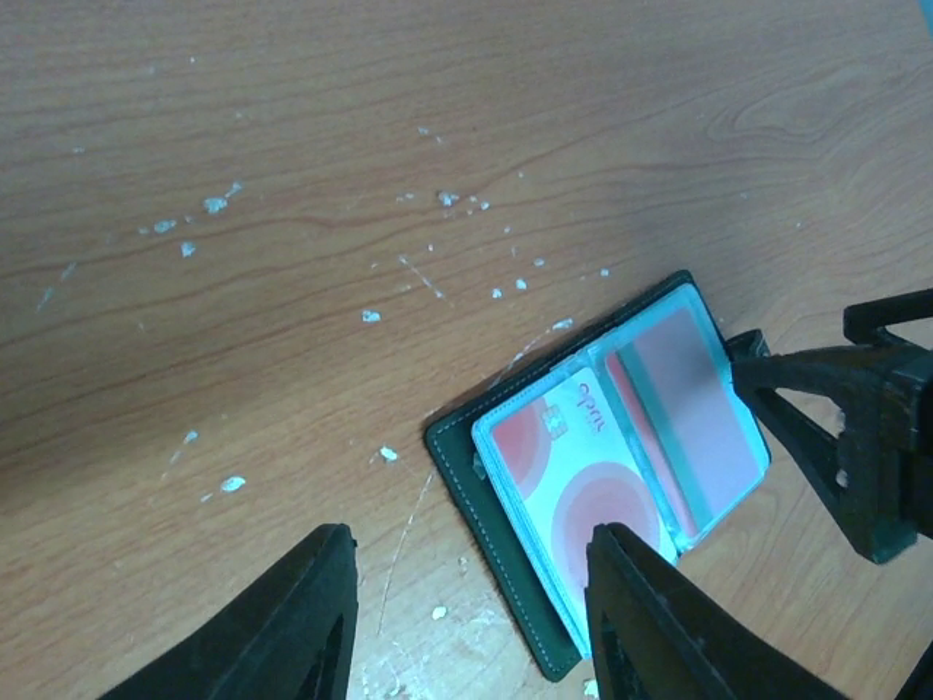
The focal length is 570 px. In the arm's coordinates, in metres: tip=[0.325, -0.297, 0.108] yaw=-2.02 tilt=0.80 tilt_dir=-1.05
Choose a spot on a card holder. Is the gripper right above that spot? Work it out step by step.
Card holder: pixel (448, 438)
Where the gripper would land: (318, 518)
Error right in the image ≈ 0.042 m
Error up in the image ≈ 0.025 m
Image right, in the arm's axes = (cos(yaw), sin(yaw)) = (cos(-2.02), sin(-2.02)) = (-0.434, -0.901)
Image up, in the arm's axes = (-sin(yaw), cos(yaw)) = (0.901, -0.434)
Move = error right * image right + error up * image up = 0.042 * (-0.434, -0.901) + 0.025 * (0.901, -0.434) = (0.004, -0.049) m
New position = tip + move = (0.325, -0.297) + (0.004, -0.049) = (0.329, -0.346) m
Distance to move = sqrt(0.004^2 + (-0.049)^2) = 0.049 m
Lined up (within 0.02 m)? 0.049 >= 0.02, so no
